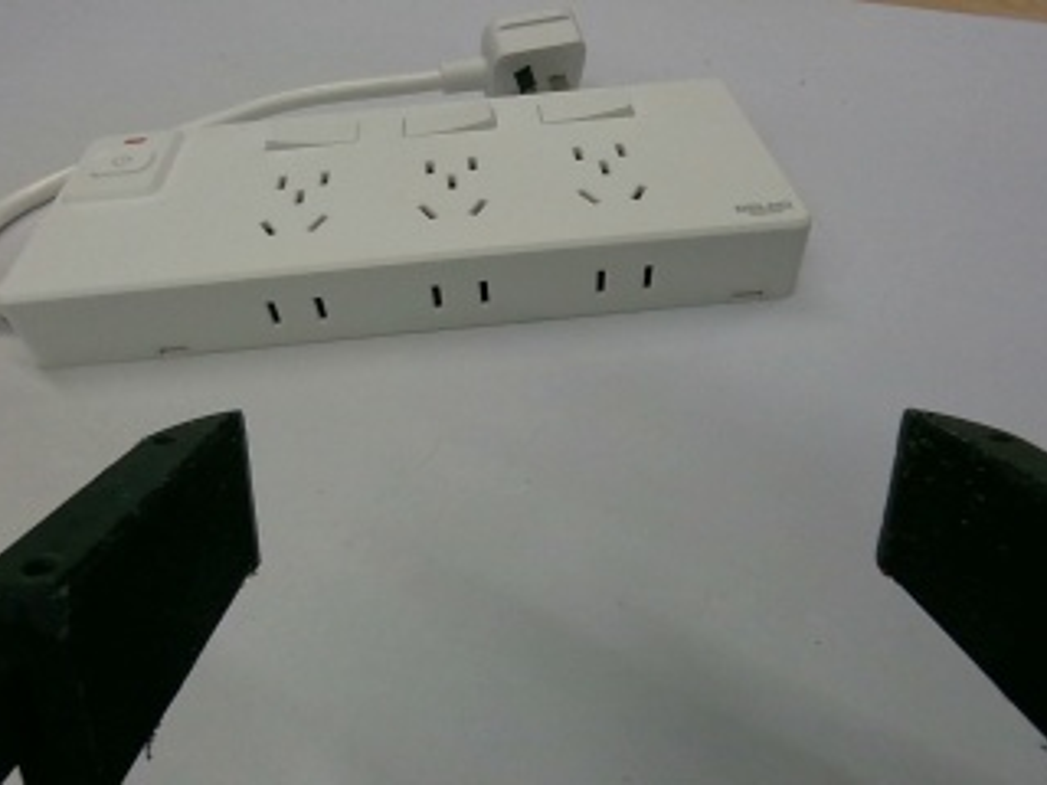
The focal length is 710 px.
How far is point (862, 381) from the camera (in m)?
0.175
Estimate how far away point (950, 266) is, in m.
0.202
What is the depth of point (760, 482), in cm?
15.7
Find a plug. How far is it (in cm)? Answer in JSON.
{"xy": [531, 60], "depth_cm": 25.4}
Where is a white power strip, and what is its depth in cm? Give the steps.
Pixel: (433, 217)
Edges: (22, 256), (784, 183)
Apparent span = sqrt((784 - 22)**2 + (256 - 183)**2) = 765 px
True span ~ 20.8 cm
Distance from the camera = focal length * true span / apparent span = 710 * 20.8 / 765 = 19.3 cm
